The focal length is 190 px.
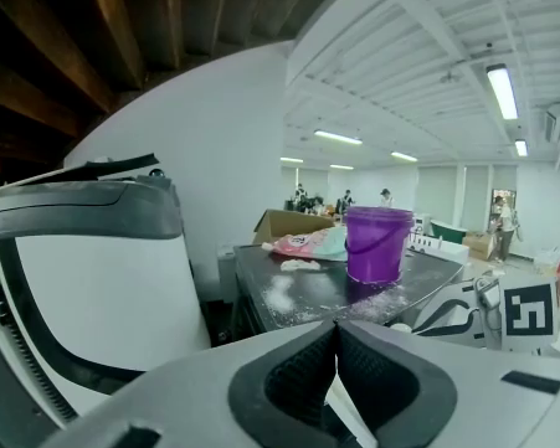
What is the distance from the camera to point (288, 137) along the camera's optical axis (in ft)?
14.276

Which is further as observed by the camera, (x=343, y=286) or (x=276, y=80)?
(x=276, y=80)

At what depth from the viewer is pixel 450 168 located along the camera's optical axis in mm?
3960

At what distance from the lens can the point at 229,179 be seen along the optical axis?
1.516 m

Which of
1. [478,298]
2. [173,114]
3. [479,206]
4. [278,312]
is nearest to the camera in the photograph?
[478,298]

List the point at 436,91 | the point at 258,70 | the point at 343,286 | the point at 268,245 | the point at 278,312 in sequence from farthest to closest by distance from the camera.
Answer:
the point at 436,91, the point at 258,70, the point at 268,245, the point at 343,286, the point at 278,312

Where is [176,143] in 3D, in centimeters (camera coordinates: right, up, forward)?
(-77.5, 57.9, 131.3)

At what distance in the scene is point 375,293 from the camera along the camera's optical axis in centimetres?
32.9

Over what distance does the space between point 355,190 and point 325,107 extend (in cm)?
334.5

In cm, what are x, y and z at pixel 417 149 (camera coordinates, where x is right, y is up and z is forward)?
(362.5, 210.6, 400.1)

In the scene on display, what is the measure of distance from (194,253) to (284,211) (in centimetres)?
82.7

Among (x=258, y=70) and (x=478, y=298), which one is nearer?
(x=478, y=298)

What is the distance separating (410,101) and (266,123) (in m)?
2.372

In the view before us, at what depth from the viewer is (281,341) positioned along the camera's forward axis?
0.082 metres

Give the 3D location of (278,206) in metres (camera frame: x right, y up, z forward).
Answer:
(-0.014, 0.160, 1.746)

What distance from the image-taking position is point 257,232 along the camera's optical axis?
4.092ft

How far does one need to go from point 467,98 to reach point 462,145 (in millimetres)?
2448

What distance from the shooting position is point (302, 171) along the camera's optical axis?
5.471 m

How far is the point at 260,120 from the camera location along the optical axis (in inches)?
59.94

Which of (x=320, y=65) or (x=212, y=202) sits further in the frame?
(x=320, y=65)

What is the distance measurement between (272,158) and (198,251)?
989mm

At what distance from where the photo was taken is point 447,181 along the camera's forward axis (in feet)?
13.366

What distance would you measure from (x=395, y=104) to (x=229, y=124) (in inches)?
105.34
